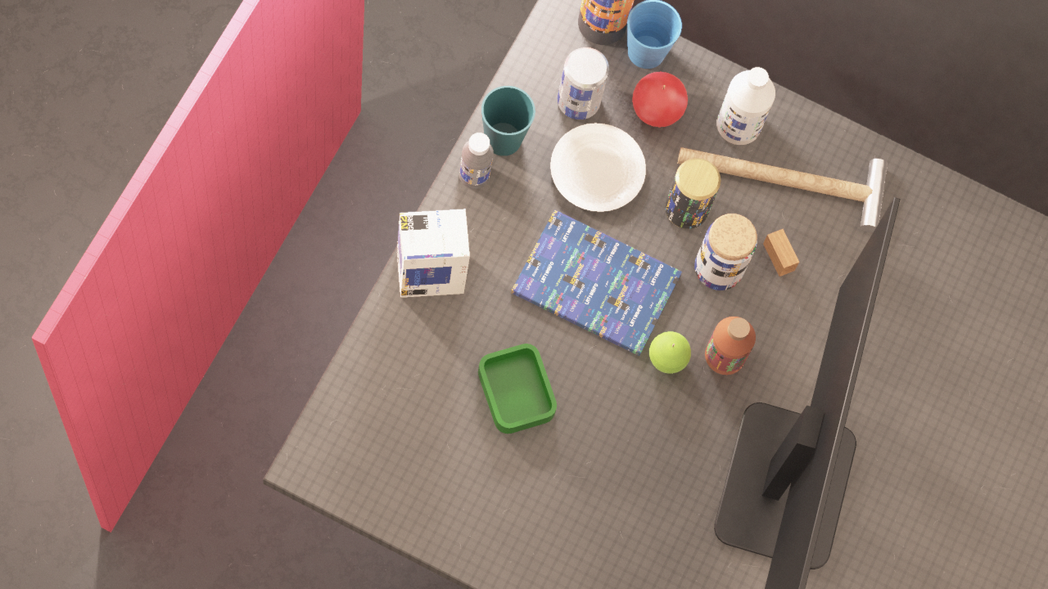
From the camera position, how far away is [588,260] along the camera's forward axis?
344.9cm

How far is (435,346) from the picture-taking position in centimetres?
339.8

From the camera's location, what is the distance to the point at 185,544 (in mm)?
4175

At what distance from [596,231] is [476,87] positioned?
3.686 feet

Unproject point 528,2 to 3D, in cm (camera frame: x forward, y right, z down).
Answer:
(459.8, 0.9, -57.6)

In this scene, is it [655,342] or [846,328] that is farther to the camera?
[655,342]

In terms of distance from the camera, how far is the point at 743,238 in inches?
131.79

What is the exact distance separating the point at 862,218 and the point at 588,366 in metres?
0.478

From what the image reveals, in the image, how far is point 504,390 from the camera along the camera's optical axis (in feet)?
11.089

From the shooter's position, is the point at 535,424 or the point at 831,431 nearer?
the point at 831,431

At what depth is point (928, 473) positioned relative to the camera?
3.391m

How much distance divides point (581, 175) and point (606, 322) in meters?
0.239

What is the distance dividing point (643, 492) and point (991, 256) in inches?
25.76

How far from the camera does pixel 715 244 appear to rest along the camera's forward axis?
334.1 cm

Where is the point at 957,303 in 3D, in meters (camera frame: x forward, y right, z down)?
(3.486, 0.647, 0.013)

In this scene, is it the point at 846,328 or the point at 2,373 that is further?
the point at 2,373

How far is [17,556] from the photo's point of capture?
4144mm

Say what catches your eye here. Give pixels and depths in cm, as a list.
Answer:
- bottle (476, 161): 340.0 cm
- tray (517, 388): 338.2 cm
